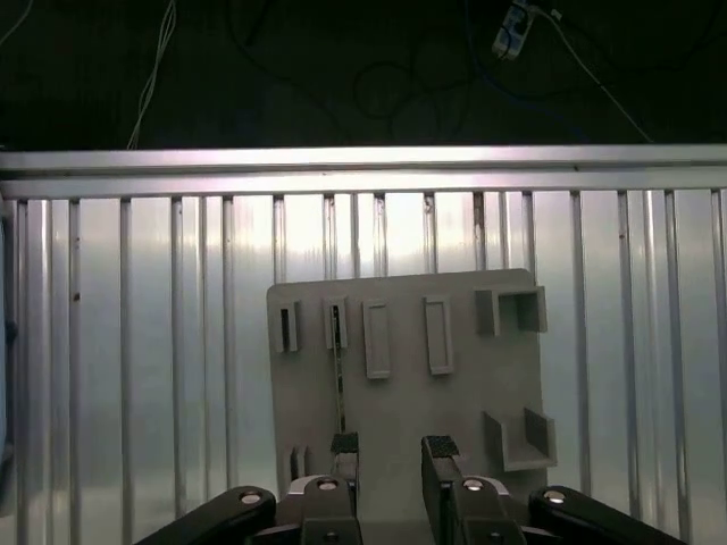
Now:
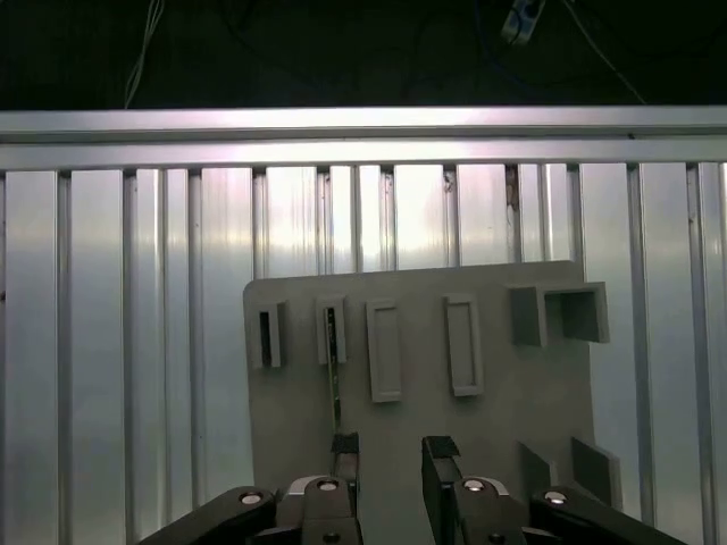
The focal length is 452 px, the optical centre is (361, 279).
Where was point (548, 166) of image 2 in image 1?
[507, 193]
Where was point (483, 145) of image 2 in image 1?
[456, 177]
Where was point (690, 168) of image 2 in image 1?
[621, 194]
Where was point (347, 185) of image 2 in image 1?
[347, 209]
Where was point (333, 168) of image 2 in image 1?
[336, 195]
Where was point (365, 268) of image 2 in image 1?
[362, 274]
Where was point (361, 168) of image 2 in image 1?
[359, 195]
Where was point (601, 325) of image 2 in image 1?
[541, 319]
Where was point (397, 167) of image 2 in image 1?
[387, 194]
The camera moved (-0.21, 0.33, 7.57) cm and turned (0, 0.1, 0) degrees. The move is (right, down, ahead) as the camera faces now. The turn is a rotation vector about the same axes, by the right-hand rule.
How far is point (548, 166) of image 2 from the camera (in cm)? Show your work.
Match in image 1: (507, 193)
Lens distortion: small
Corrected for the turn = (507, 193) rotated by (0, -0.1, 0) degrees = (506, 193)
Parallax in x = 506 - 548 = -42 px
Pixels from centre = 506 - 361 = 145 px
Depth = (focal length * move right - pixels from centre * move ahead) / parallax = (452 * (-0.21) - 145 * 7.57) / (-42) = (-94.92 - 1097.65) / (-42) = -1192.57 / (-42) = 28.4 cm
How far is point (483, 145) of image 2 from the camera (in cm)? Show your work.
Match in image 1: (456, 177)
Lens distortion: small
Corrected for the turn = (456, 177) rotated by (0, -0.1, 0) degrees = (455, 177)
Parallax in y = 177 - 145 = 32 px
Pixels from centre = 177 - 279 = -102 px
Depth = (focal length * move down - pixels from centre * move ahead) / parallax = (452 * 0.33 - (-102) * 7.57) / 32 = (149.16 - (-772.14)) / 32 = 921.3 / 32 = 28.8 cm
